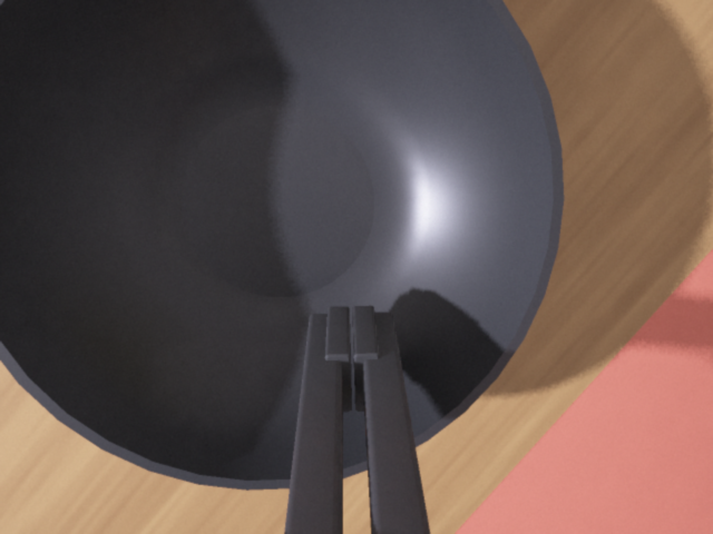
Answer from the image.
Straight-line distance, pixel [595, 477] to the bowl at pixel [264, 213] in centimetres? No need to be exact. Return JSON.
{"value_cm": 18}
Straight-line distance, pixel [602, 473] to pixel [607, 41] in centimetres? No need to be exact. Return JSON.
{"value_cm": 17}
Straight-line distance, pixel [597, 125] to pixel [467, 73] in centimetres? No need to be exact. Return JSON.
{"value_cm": 7}
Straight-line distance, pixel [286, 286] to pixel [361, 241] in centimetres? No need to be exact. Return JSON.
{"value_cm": 3}
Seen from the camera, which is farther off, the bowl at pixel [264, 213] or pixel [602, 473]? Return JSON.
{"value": "pixel [602, 473]"}
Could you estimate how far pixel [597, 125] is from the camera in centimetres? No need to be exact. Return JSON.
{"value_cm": 17}
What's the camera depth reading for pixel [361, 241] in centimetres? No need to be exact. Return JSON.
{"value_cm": 17}
